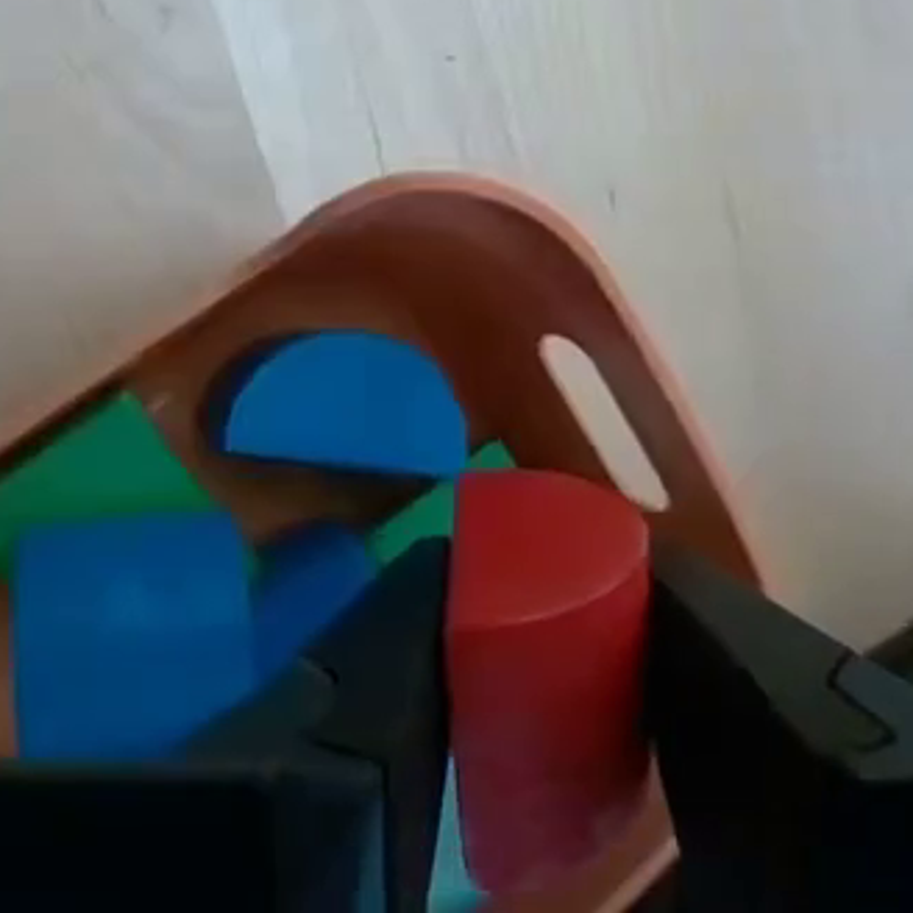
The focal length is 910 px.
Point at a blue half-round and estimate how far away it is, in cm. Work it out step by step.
Location: (349, 410)
Opposite edges: (236, 384), (465, 417)
Apparent size = √((465 − 236)² + (417 − 384)²) = 231 px
Actual size ≈ 3.5 cm
Distance = focal length × actual size / apparent size = 910 × 3.5 / 231 = 13.8 cm
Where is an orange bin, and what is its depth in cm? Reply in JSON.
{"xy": [482, 263], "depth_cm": 13.3}
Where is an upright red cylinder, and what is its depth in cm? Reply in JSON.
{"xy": [535, 663], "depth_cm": 8.1}
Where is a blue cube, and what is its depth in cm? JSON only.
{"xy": [135, 627], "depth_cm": 12.0}
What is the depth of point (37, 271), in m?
0.148
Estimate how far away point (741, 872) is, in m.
0.074
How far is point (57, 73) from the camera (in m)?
0.146
